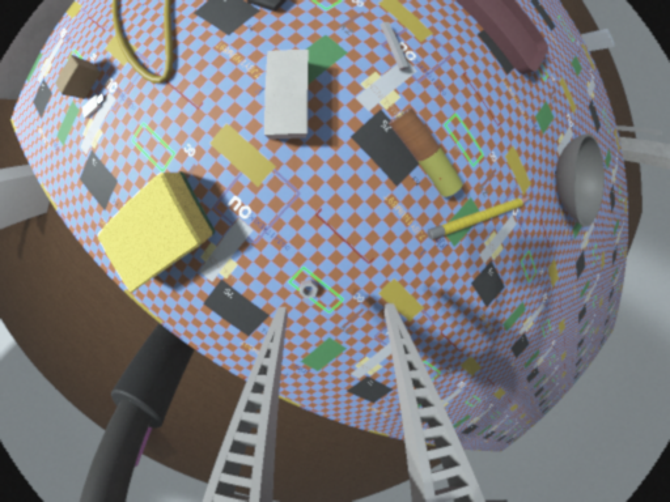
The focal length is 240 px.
Q: Not the pixel distance, the real one: how far is the block seen at (x=285, y=94) from the pen seen at (x=475, y=218)? (in inches)
A: 7.0 inches
Q: Compare the depth of the block seen at (x=285, y=94) and the battery seen at (x=427, y=152); which is closer to the camera?
A: the block
Q: What's the z-distance of the nut seen at (x=308, y=293) from the camera? (in inches)
A: 7.5 inches
Q: Work out how far the sponge seen at (x=155, y=229) is from the camera's viewpoint. (in inches)
A: 5.0 inches
Q: What is the Euclidean distance between point (x=96, y=187) and the battery seen at (x=427, y=152)? (in inches)
A: 11.1 inches
